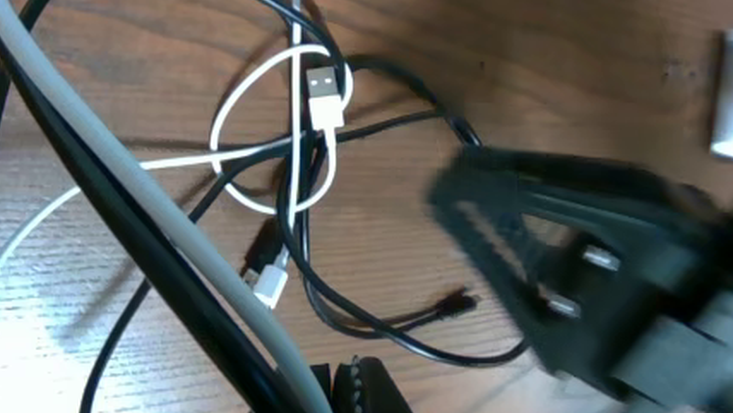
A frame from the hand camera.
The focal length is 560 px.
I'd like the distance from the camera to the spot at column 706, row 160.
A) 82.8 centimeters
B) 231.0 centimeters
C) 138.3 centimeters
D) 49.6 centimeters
D) 49.6 centimeters
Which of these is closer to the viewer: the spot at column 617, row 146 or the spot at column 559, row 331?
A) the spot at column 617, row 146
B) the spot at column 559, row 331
B) the spot at column 559, row 331
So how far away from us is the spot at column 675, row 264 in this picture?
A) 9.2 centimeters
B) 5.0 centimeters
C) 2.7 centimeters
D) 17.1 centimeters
D) 17.1 centimeters
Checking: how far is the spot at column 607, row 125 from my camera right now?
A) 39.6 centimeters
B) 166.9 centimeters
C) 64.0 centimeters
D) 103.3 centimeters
A) 39.6 centimeters
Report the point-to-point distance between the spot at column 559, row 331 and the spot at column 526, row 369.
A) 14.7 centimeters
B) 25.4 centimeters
B) 25.4 centimeters
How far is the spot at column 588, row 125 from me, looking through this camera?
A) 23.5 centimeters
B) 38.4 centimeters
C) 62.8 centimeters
B) 38.4 centimeters
